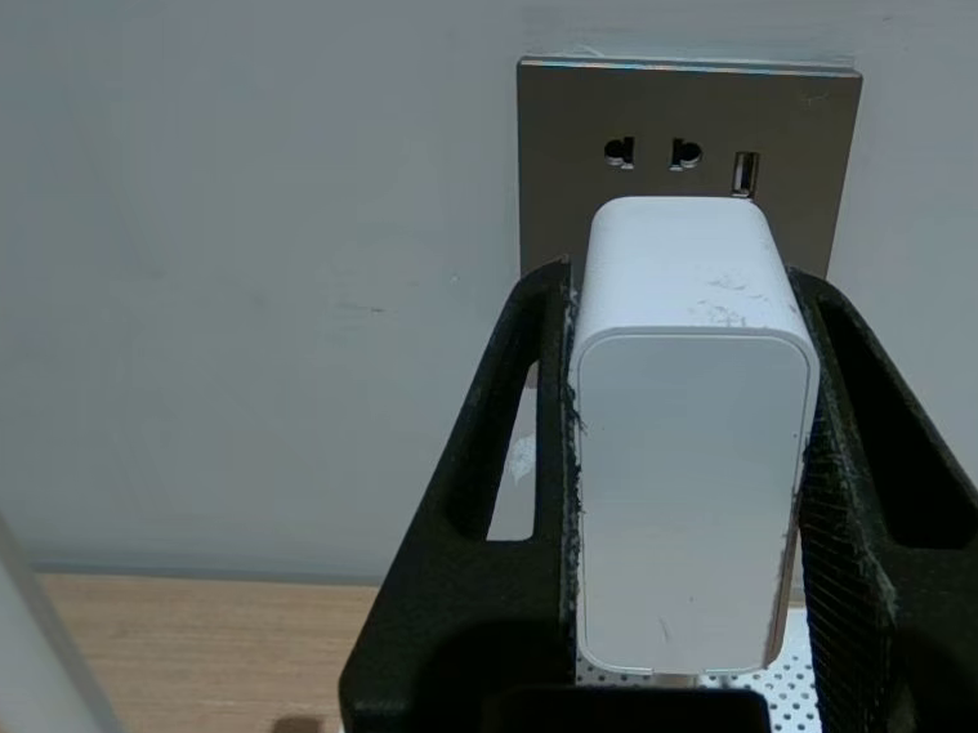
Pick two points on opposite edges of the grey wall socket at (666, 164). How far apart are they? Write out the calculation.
Actual size ≈ 8.1 cm
Edges: (516, 162), (846, 168)
Size in pixels = √((846 - 516)² + (168 - 162)²) = 330 px
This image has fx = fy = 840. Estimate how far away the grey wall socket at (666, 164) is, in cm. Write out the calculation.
Depth = focal length · actual size / size in pixels = 840 · 8.1 / 330 = 20.6 cm
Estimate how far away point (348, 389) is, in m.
0.239
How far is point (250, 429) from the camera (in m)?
0.245
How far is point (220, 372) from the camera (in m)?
0.236
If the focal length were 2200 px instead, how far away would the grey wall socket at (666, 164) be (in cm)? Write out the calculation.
Depth = focal length · actual size / size in pixels = 2200 · 8.1 / 330 = 54.0 cm
